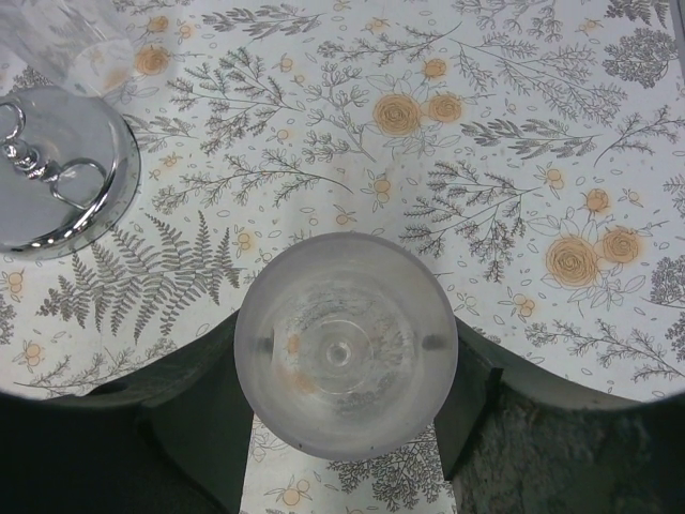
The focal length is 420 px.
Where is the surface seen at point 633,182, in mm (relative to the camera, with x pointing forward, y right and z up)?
(334, 231, 64)

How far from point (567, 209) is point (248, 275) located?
25.6 centimetres

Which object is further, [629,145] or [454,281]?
[629,145]

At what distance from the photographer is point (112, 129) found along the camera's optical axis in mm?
333

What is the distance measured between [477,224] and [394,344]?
0.240 m

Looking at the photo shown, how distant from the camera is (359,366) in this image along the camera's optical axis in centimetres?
11.2

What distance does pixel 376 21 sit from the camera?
0.373 m

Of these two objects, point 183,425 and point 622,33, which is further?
point 622,33

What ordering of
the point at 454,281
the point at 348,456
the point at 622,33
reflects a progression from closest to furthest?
the point at 348,456, the point at 454,281, the point at 622,33

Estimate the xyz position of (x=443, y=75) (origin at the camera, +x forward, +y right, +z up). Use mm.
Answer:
(359, 84, 161)

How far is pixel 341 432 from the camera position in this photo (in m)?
0.107

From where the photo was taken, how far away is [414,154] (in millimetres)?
343

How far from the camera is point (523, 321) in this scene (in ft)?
1.019

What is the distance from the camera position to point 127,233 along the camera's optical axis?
0.332 m

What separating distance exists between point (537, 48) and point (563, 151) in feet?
0.327

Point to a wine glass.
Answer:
(345, 359)

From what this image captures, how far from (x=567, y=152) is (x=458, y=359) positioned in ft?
0.997

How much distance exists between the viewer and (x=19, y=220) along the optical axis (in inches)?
12.55
